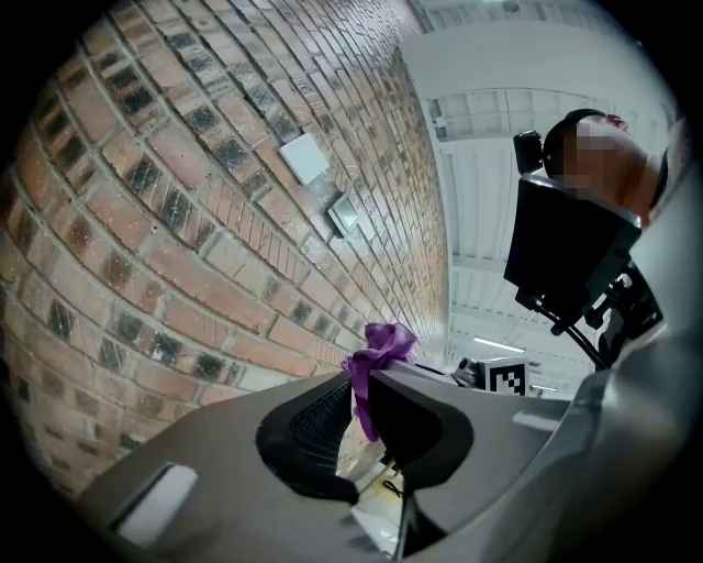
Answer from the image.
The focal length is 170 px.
- Which lies at the greater depth: pixel (x=489, y=295) or the cloth near (x=379, y=350)?
- pixel (x=489, y=295)
- Measured from the camera, is the panel near (x=342, y=214) farther than pixel (x=310, y=174)? Answer yes or no.
- yes
- Work out which of pixel (x=466, y=306) and pixel (x=394, y=319) is closer to the camera.
- pixel (x=394, y=319)
- Estimate depth: pixel (x=205, y=277).
- 20.8 centimetres
